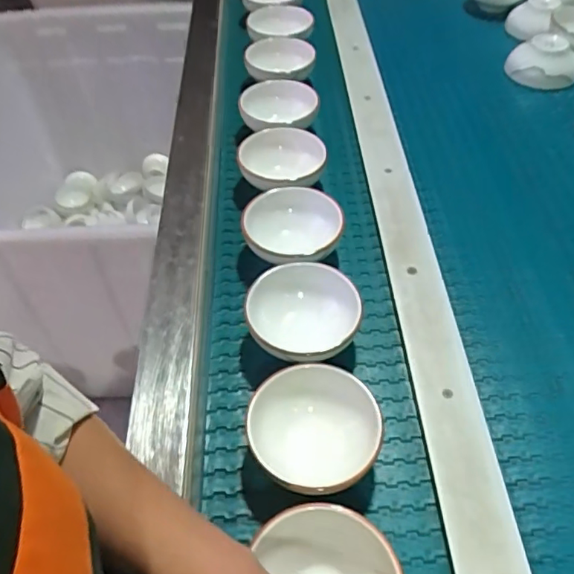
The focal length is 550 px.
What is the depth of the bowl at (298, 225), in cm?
60.6
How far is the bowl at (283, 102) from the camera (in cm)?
75.8
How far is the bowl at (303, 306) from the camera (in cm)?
53.1
